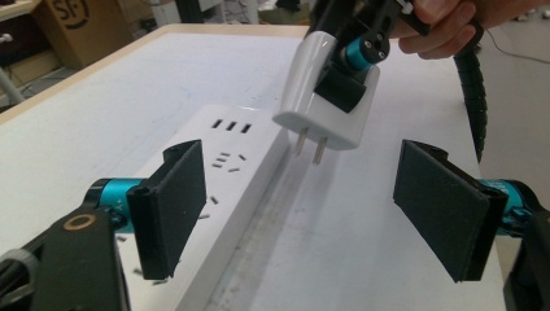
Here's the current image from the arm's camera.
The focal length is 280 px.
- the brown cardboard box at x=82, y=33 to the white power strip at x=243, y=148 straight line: 2.514 meters
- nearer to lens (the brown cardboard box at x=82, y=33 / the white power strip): The white power strip
